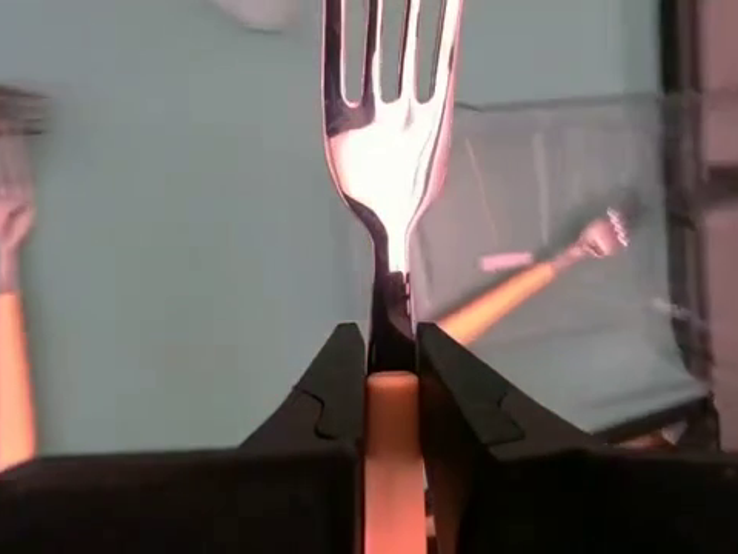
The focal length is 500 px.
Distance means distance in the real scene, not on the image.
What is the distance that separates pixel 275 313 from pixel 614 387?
260 millimetres

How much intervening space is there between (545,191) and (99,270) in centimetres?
28.6

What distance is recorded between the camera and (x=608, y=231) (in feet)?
1.189

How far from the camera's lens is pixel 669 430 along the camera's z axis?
39.3cm

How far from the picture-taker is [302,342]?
1.032 feet

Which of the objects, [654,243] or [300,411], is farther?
[654,243]

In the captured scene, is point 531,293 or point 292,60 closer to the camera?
point 292,60

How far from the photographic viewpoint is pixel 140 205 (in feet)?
0.901

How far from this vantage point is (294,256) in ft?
1.002

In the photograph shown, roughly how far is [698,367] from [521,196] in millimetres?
201

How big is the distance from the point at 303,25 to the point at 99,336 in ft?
0.703

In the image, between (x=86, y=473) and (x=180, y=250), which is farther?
(x=180, y=250)

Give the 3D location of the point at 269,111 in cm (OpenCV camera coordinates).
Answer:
(-5.8, -9.6, 28.8)

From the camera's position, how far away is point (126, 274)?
278 millimetres

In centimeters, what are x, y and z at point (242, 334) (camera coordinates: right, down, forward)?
(-7.8, 3.5, 30.2)

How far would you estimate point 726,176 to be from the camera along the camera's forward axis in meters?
0.372

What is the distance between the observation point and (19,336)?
26.1cm
